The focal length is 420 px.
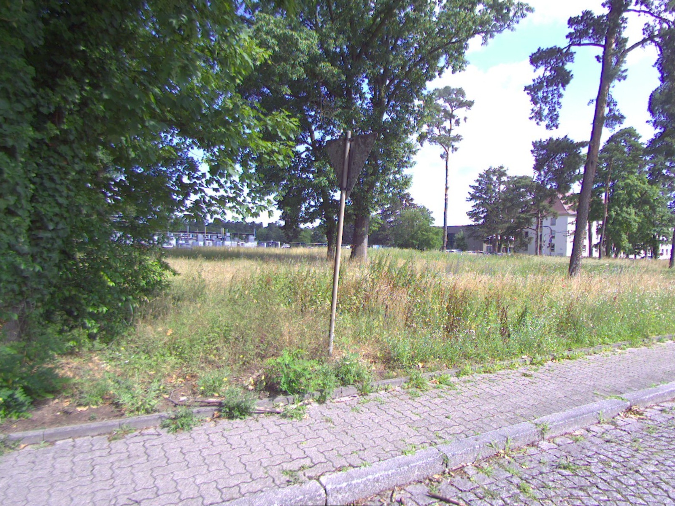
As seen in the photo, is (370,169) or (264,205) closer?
(264,205)

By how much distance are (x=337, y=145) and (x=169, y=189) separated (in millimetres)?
3608

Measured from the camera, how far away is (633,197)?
225 feet

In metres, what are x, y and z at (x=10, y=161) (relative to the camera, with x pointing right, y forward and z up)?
(-2.81, 3.60, 0.76)

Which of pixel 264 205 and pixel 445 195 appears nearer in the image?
pixel 264 205

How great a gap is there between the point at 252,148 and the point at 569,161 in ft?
57.1

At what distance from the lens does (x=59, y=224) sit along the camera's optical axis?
449 centimetres

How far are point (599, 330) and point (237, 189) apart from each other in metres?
6.47

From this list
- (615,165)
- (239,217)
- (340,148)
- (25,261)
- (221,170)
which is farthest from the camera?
(615,165)

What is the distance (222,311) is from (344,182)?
2.25 metres

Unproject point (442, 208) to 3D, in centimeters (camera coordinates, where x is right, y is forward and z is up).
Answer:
(1378, 5454, 564)

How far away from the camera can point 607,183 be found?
66.3m

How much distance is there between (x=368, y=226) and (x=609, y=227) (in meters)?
52.1

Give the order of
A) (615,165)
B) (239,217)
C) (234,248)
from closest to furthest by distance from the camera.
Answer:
(239,217)
(234,248)
(615,165)

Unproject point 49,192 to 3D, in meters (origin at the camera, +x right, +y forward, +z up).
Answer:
(-2.97, 4.32, 0.60)

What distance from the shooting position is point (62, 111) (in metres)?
4.02

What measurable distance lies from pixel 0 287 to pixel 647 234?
90858 millimetres

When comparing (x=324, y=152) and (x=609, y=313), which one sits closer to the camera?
(x=324, y=152)

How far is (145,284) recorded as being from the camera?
7472 millimetres

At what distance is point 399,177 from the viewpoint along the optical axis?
95.7ft

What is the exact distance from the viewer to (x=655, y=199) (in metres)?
72.8

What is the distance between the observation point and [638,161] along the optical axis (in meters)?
55.1

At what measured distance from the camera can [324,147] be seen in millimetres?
5193
